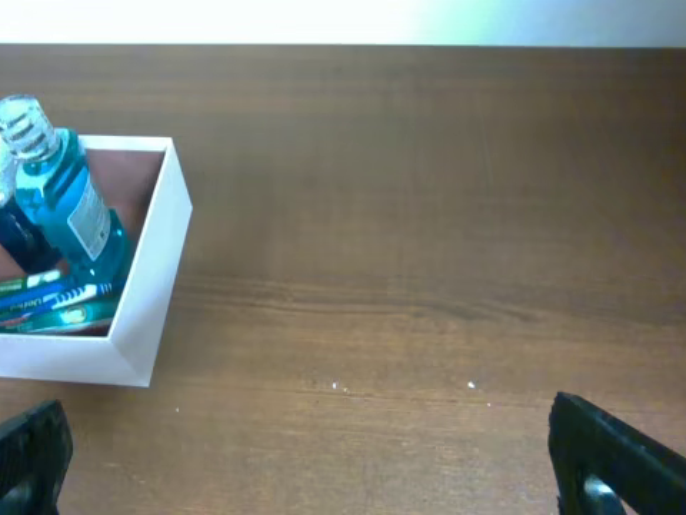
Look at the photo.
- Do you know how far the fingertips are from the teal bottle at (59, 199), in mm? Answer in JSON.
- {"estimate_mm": 304}
